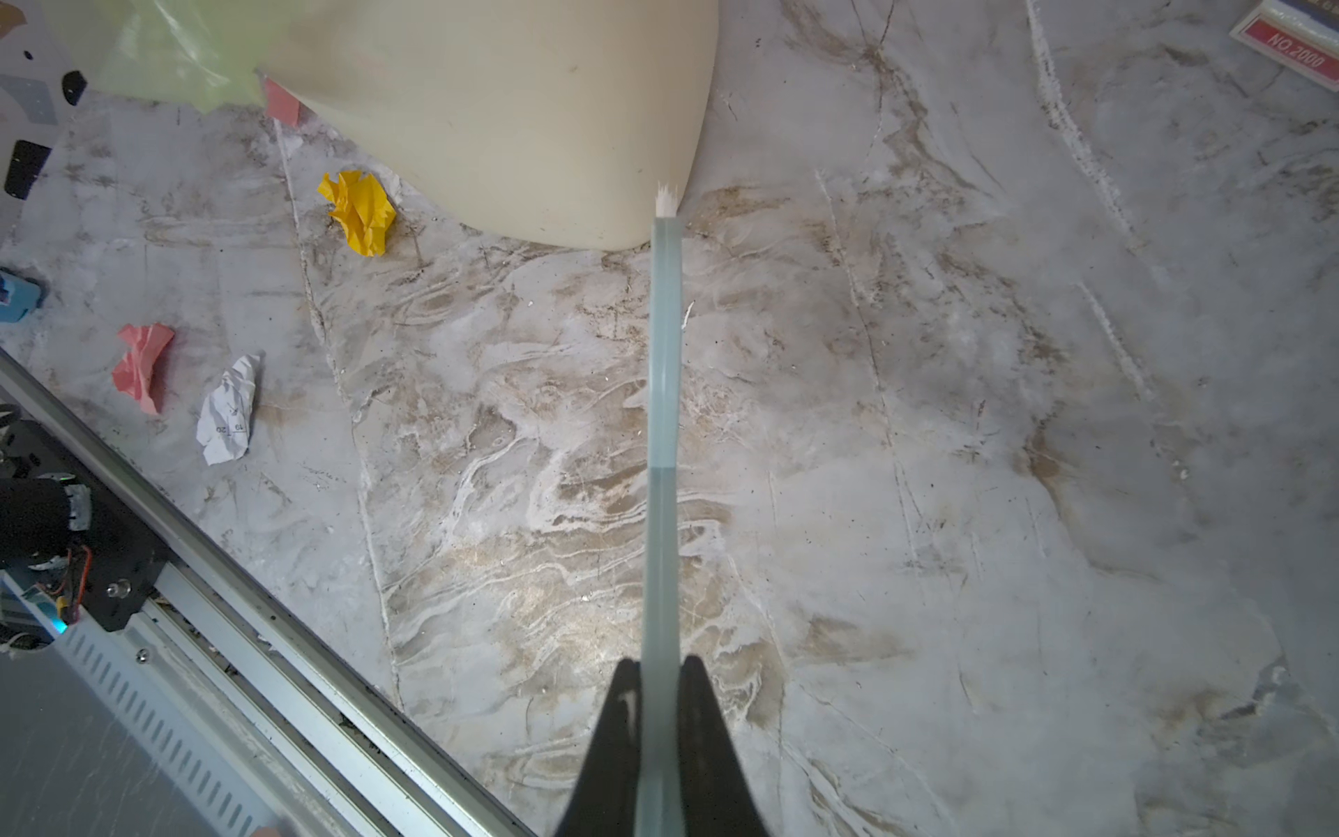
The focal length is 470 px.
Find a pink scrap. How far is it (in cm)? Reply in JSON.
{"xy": [146, 338], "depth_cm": 37.7}
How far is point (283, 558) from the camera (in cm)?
34.4
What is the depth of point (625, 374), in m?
0.308
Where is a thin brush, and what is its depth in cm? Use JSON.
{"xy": [657, 782], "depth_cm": 6.4}
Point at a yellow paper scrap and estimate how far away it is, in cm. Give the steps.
Pixel: (365, 210)
Edge pixels: (340, 222), (385, 193)
Apparent size = sqrt((385 - 340)**2 + (222 - 193)**2) = 54 px
Physical size ~ 3.8 cm
Distance = focal length * physical size / apparent size = 470 * 3.8 / 54 = 33.1 cm
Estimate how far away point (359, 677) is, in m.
0.324
